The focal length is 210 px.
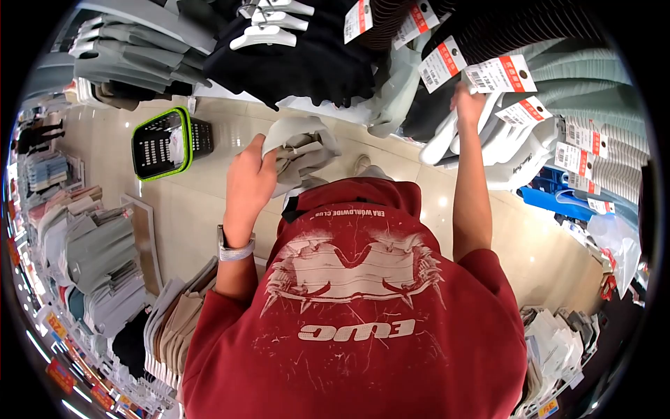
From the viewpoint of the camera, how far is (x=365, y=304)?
0.208 metres

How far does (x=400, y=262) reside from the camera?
263 mm

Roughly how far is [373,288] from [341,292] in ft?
0.117

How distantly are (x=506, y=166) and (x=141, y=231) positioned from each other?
9.437ft

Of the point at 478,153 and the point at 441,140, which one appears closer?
the point at 478,153

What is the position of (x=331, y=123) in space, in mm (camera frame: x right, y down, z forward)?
(-3, -545, 1210)

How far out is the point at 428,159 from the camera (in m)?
0.445

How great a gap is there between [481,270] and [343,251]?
0.679 feet

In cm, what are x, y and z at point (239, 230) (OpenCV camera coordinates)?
(-12.6, 2.3, 27.0)

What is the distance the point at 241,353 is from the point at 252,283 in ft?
0.587

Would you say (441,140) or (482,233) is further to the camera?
(441,140)

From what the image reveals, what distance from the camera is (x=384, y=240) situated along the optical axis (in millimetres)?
290

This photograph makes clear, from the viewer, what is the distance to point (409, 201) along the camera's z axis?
44.3 centimetres

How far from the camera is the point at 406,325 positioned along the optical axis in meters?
0.184

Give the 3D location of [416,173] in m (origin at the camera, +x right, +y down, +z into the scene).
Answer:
(0.574, -0.276, 1.370)

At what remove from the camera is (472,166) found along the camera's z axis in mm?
330

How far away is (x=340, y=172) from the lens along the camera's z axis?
1.375 metres

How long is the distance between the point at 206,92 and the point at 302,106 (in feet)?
2.528

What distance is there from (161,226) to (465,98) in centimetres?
232.1

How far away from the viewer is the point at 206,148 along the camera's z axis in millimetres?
1221
